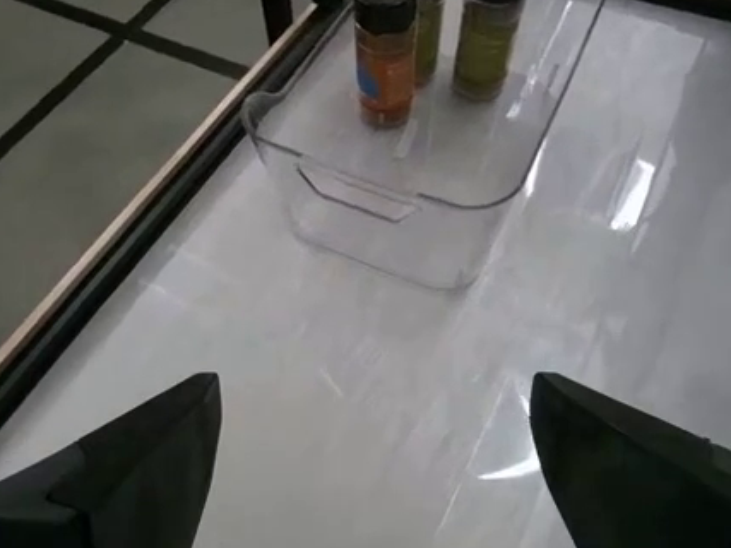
How big is the sideways gap from the hand to the green-lidded oregano jar at (476, 71), and which way? Give it in millimetres. Use a full sentence. -> The arm's lateral step to align the jaws with the green-lidded oregano jar at (476, 71) is 105 millimetres to the right.
In the image from the wrist camera, what shift lines the gripper up on the lid at (389, 17)? Give it in millimetres. Use a full sentence. -> Centering the claw on the lid at (389, 17) means moving it 28 millimetres to the right and 110 millimetres up.
Quick check: fingertips to the green-lidded oregano jar at (476, 71), along the approach axis, how far? Give it in millimetres. Use a full sentence. -> Along the gripper's pointing direction, the green-lidded oregano jar at (476, 71) lies ahead of the fingertips by 381 millimetres.
Tell me whether the jaws would still fall short of the lid at (389, 17) once pushed 800 millimetres along their axis. -> no
